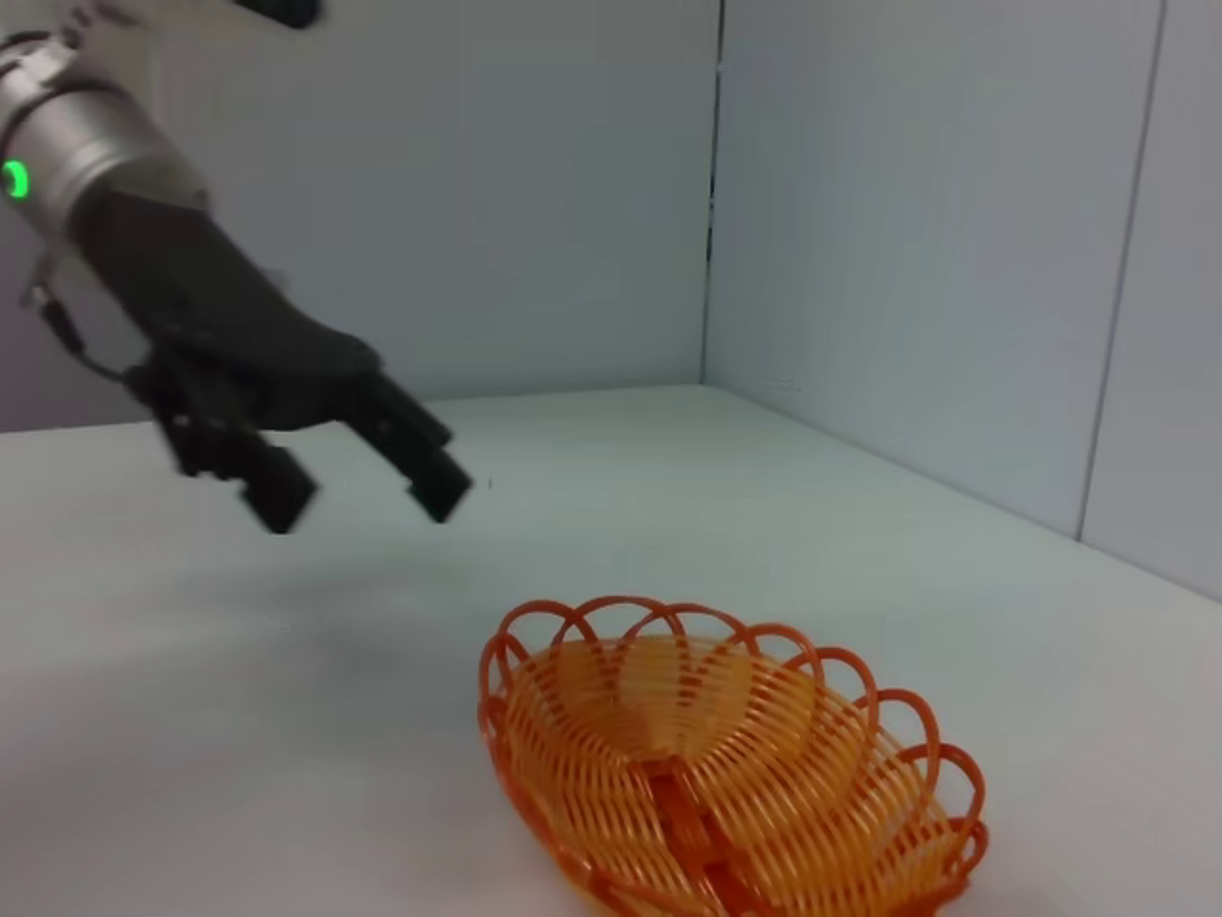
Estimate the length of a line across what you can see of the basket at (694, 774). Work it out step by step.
Physical size ≈ 13.0 cm
Edge pixels: (491, 756), (969, 756)
Size in the image = 969 - 491 = 478 px
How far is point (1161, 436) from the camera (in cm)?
55.0
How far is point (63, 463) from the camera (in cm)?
67.7
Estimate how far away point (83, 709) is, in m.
0.401
